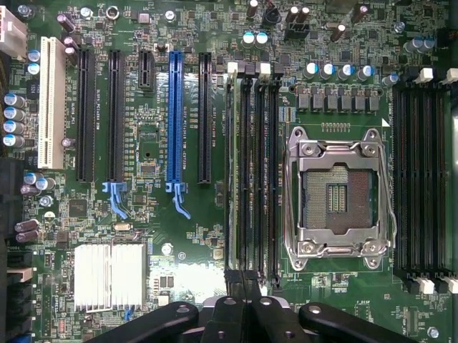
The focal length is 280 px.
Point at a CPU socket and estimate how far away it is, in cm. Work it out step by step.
Location: (338, 206)
Endpoints: (338, 141), (338, 256)
Size in the image = 256 - 141 = 115 px
True size: about 8.3 cm
Distance from the camera = focal length * true size / size in the image = 280 * 8.3 / 115 = 20.2 cm
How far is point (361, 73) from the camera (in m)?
0.204
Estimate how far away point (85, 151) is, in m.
0.191
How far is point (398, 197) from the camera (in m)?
0.206
